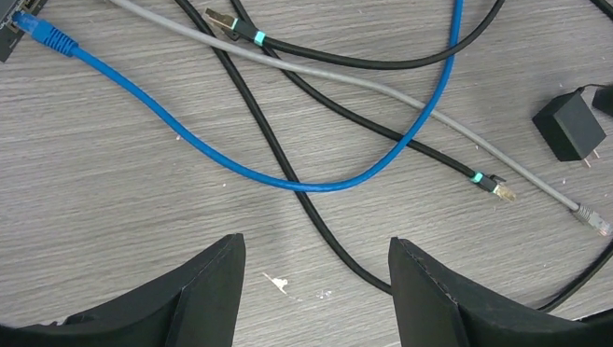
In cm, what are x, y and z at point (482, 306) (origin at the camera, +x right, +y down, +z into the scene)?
(3.5, 2.7, 7.8)

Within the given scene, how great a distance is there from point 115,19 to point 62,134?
0.086m

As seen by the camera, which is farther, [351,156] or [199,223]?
[351,156]

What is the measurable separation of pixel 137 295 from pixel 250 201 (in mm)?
207

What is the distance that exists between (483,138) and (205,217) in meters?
0.236

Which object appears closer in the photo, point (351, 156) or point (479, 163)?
point (351, 156)

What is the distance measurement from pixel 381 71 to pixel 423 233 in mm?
135

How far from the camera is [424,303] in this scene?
0.313 ft

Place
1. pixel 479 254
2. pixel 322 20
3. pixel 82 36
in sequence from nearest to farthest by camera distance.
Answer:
pixel 82 36 → pixel 322 20 → pixel 479 254

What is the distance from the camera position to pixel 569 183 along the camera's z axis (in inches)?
13.98

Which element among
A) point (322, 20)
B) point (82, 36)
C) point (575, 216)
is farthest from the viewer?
point (575, 216)

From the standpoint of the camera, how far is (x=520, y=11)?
1.149 feet

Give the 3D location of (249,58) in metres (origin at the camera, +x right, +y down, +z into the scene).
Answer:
(-0.040, -0.081, 0.289)

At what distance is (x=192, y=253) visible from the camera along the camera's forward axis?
0.941 ft

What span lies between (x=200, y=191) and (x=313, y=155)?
0.087 meters

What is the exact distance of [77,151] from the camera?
27.4 cm

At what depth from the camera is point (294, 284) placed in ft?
0.986

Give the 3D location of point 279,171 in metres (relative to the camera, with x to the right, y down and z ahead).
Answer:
(-0.020, -0.001, 0.301)

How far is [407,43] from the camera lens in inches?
12.87

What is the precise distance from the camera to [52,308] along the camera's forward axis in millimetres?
267

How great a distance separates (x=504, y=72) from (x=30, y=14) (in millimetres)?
352

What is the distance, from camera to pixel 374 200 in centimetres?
31.6

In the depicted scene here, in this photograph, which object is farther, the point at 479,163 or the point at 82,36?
the point at 479,163
